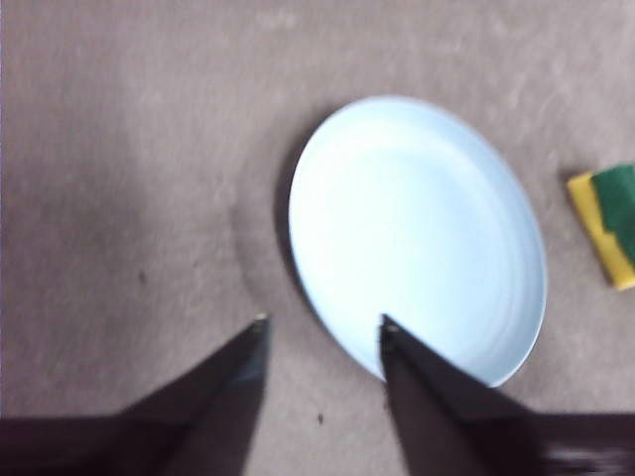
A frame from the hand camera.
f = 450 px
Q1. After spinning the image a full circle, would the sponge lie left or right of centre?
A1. right

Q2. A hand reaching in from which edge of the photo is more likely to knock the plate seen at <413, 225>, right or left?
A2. right

